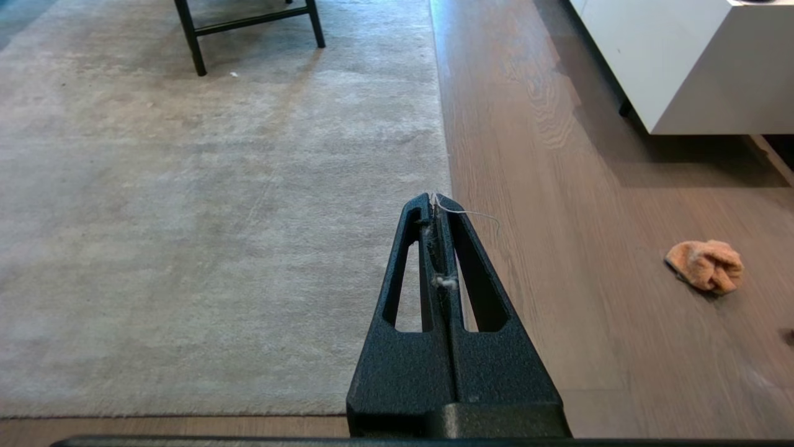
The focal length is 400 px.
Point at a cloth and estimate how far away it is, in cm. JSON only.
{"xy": [706, 266], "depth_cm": 79.1}
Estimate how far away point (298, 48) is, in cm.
137.2
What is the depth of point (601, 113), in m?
1.180
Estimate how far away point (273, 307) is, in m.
0.798
